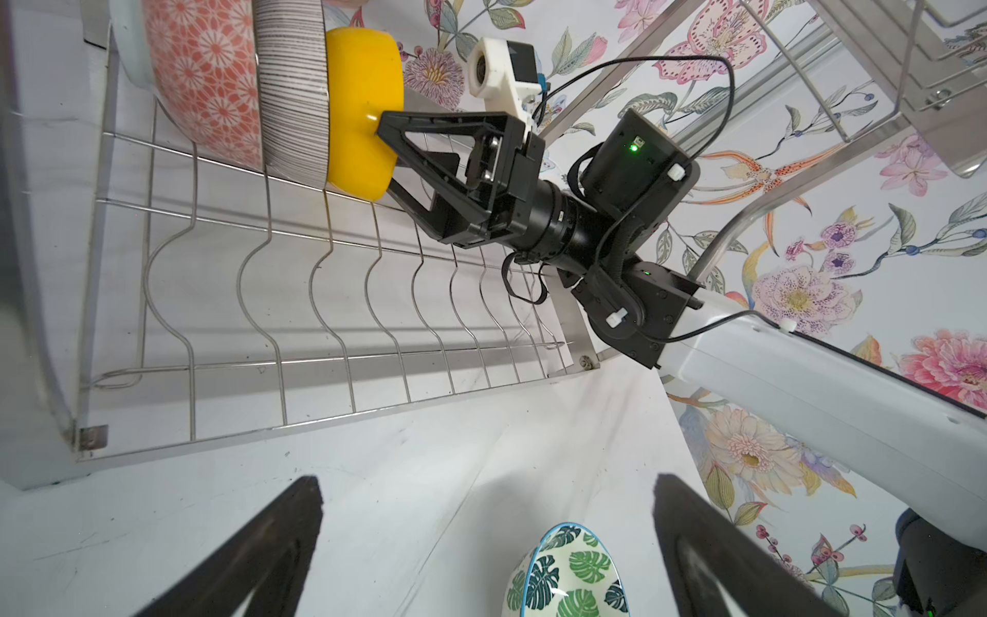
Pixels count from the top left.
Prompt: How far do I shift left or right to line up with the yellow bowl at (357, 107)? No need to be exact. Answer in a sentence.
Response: Lining my fingers up with the yellow bowl at (357, 107) takes a sideways move of 0.08m to the left.

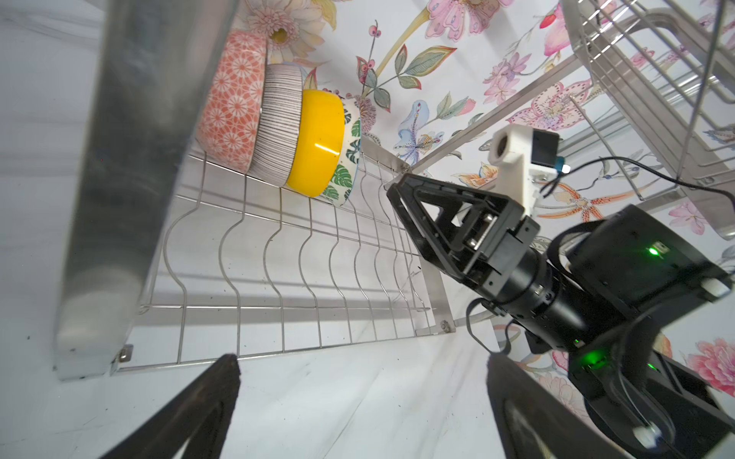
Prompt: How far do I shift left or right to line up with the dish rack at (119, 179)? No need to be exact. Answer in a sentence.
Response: Lining my fingers up with the dish rack at (119, 179) takes a sideways move of 0.06m to the left.

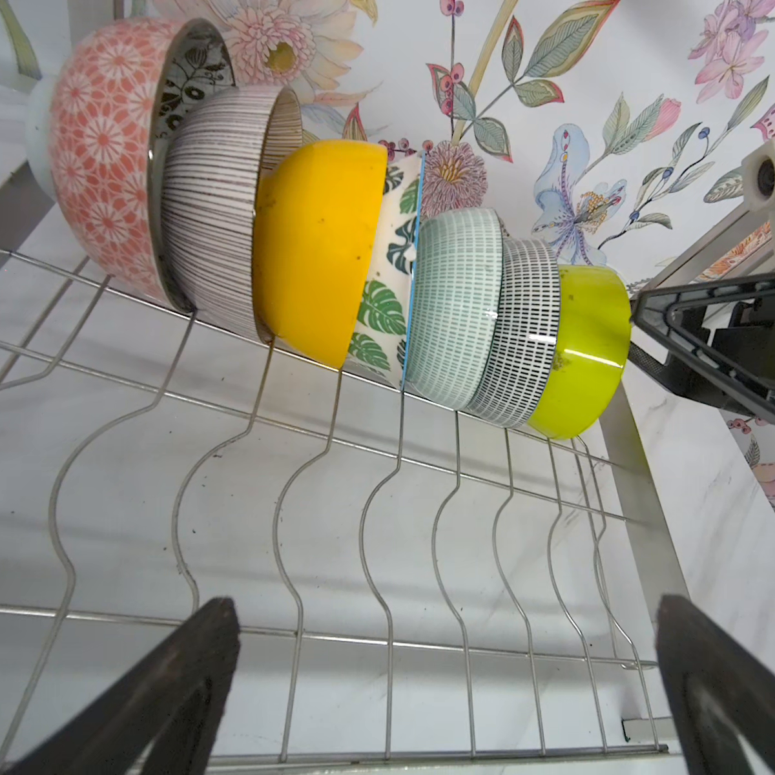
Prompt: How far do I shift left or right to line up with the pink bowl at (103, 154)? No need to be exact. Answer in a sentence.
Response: Lining my fingers up with the pink bowl at (103, 154) takes a sideways move of 0.12m to the left.

